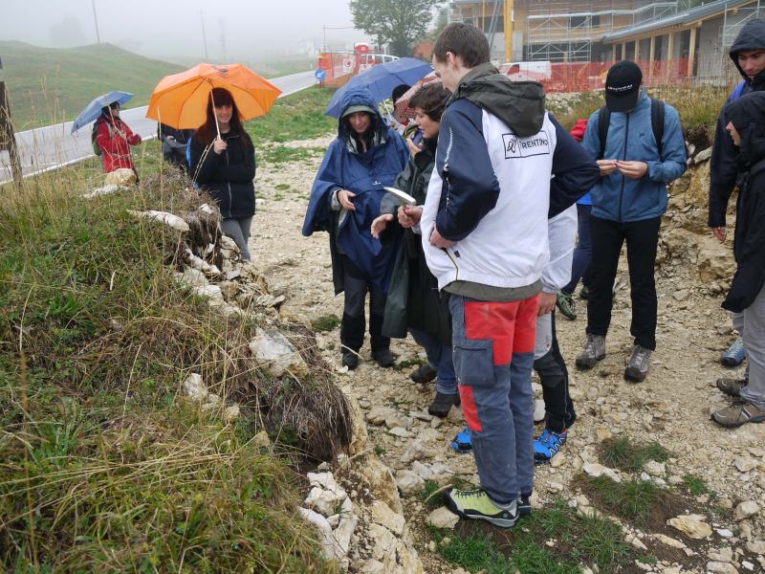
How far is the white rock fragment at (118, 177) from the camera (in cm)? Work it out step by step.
Edges: (105, 178), (137, 178)
True size ≈ 26.0 cm
Size in the image = 137 - 105 = 32 px
Focal length ≈ 610 px
Depth = focal length × true size / size in the image = 610 × 26.0 / 32 = 495.6 cm
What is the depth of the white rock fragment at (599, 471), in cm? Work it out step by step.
Edges: (581, 467), (619, 475)
True size ≈ 22.1 cm
Size in the image = √((619 - 581)² + (475 - 467)²) = 39 px
Depth = focal length × true size / size in the image = 610 × 22.1 / 39 = 345.7 cm
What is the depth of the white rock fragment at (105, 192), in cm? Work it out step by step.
Edges: (83, 196), (128, 186)
True size ≈ 32.9 cm
Size in the image = √((128 - 83)² + (196 - 186)²) = 46 px
Depth = focal length × true size / size in the image = 610 × 32.9 / 46 = 436.3 cm
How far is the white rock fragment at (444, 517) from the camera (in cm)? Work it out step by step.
Edges: (426, 517), (459, 517)
True size ≈ 16.5 cm
Size in the image = 459 - 426 = 33 px
Depth = focal length × true size / size in the image = 610 × 16.5 / 33 = 305.0 cm
